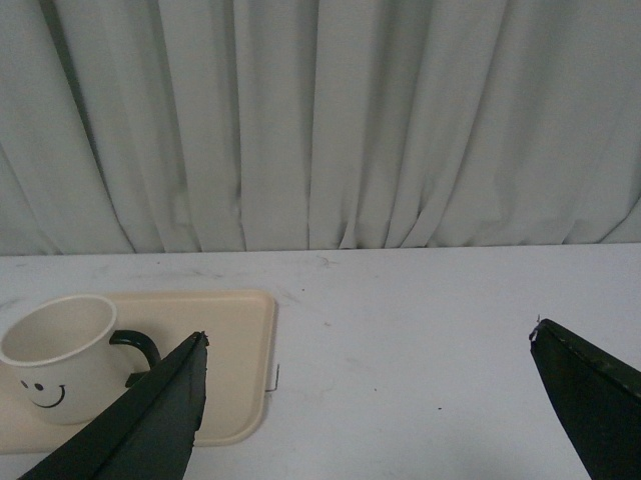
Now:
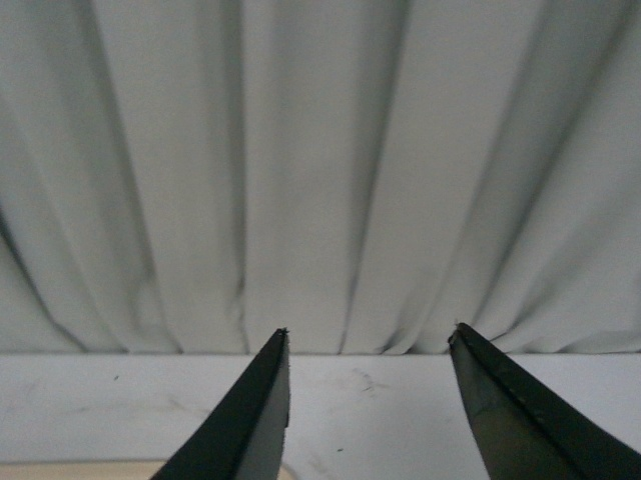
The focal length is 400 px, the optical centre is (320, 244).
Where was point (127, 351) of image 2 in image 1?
[164, 250]
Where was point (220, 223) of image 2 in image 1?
[225, 141]
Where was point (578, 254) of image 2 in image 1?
[442, 156]
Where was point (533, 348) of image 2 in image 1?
[442, 242]
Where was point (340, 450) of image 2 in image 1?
[303, 290]
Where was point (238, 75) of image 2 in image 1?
[233, 51]
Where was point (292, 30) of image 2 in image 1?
[258, 26]
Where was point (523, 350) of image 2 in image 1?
[436, 244]
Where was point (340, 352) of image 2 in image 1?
[308, 247]
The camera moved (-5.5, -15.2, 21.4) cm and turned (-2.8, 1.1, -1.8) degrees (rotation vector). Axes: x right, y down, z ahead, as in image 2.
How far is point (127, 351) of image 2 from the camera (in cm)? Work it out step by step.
Match in image 1: (164, 250)
Lens distortion: small
Corrected for the turn = (164, 250) rotated by (2.8, -1.1, 1.8) degrees = (155, 225)
Parallax in y = 225 - 351 = -126 px
Pixels from centre = 225 - 244 = -19 px
Depth = (focal length * move down - pixels from centre * move ahead) / parallax = (400 * (-15.2) - (-19) * 21.4) / (-126) = (-6080 - (-406.6)) / (-126) = -5673.4 / (-126) = 45.0 cm
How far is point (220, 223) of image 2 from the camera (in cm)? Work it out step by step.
Match in image 1: (225, 141)
Lens distortion: small
Corrected for the turn = (225, 141) rotated by (2.8, -1.1, 1.8) degrees = (219, 116)
Parallax in y = 116 - 223 = -107 px
Pixels from centre = 116 - 244 = -128 px
Depth = (focal length * move down - pixels from centre * move ahead) / parallax = (400 * (-15.2) - (-128) * 21.4) / (-107) = (-6080 - (-2739.2)) / (-107) = -3340.8 / (-107) = 31.2 cm
